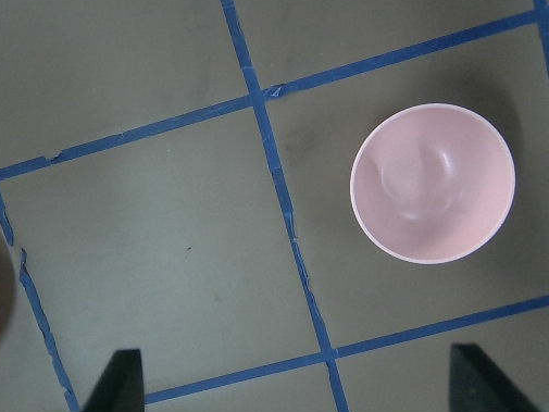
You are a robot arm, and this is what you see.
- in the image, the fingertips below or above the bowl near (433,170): below
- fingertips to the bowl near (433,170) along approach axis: 0.260 metres
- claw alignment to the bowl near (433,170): right by 0.131 metres and up by 0.036 metres
